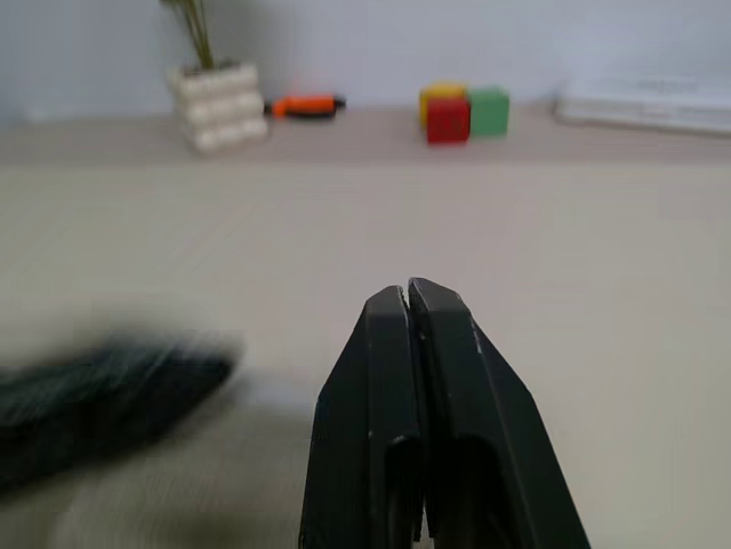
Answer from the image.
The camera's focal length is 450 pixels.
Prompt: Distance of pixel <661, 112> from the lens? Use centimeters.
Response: ~42.8 centimeters

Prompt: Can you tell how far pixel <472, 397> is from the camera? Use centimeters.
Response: ~6.1 centimeters

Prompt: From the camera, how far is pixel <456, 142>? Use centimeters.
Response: ~44.9 centimeters

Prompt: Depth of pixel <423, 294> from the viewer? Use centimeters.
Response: ~8.4 centimeters

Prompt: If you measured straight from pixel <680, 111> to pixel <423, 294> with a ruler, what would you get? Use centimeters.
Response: ~47.1 centimeters

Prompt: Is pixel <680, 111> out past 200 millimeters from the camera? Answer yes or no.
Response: Yes

